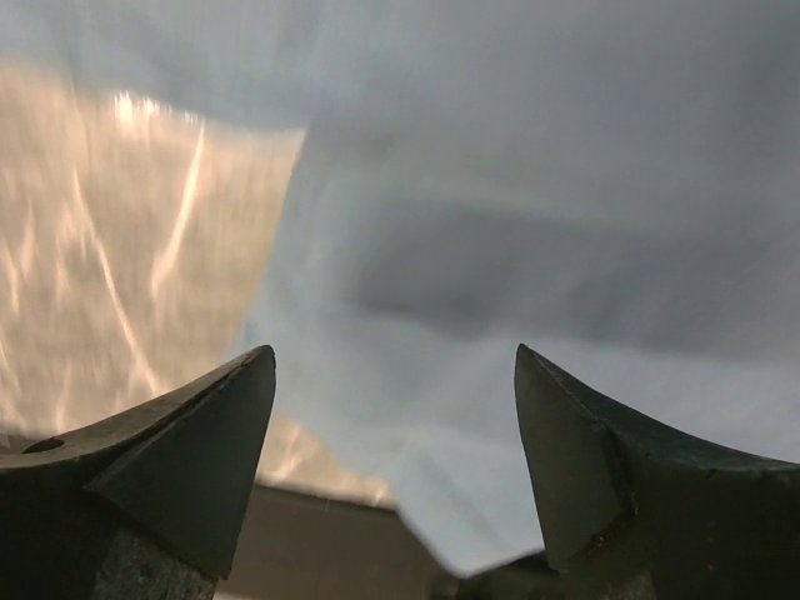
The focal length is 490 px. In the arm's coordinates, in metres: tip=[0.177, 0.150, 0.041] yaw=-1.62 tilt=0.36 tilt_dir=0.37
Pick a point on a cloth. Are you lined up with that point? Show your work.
Cloth: at (563, 178)
Spot straight below the gripper: (409, 302)
Offset right in the picture ≈ 0.046 m
Offset up in the picture ≈ 0.048 m
Picture right, in the arm's axes = (cos(yaw), sin(yaw)) = (cos(-1.62), sin(-1.62)) = (-0.049, -0.999)
Picture up, in the arm's axes = (-sin(yaw), cos(yaw)) = (0.999, -0.049)
Move = offset right × picture right + offset up × picture up = 0.046 × (-0.049, -0.999) + 0.048 × (0.999, -0.049) = (0.046, -0.048) m
Target = tip + move = (0.177, 0.150) + (0.046, -0.048) = (0.223, 0.102) m
Distance to move = √(0.046² + (-0.048)²) = 0.066 m
Lined up (within 0.02 m)? 0.066 ≥ 0.02, so no
